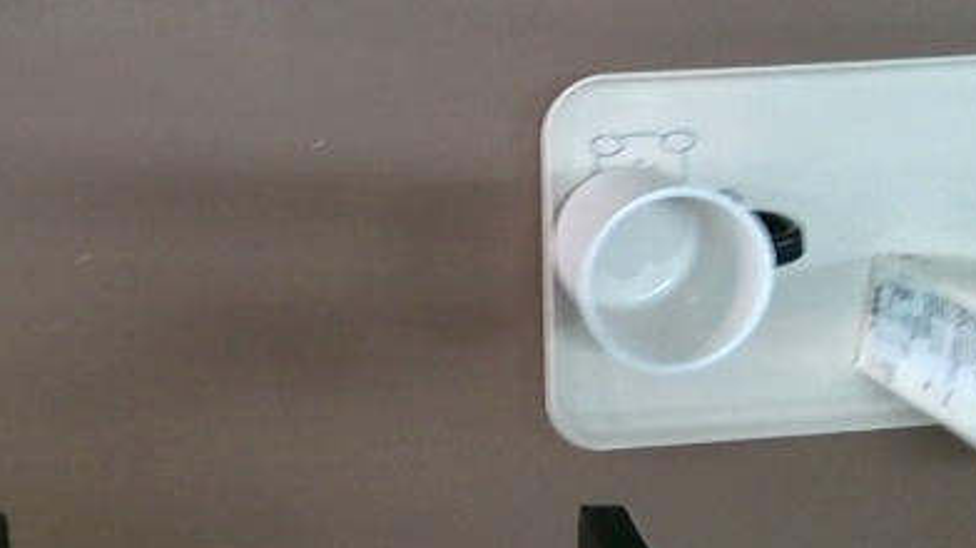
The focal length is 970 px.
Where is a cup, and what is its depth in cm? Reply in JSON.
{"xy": [666, 262], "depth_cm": 56.0}
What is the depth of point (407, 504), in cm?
57.7
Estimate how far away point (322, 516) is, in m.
0.575
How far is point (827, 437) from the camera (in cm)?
58.5
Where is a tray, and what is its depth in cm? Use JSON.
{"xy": [927, 155], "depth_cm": 55.7}
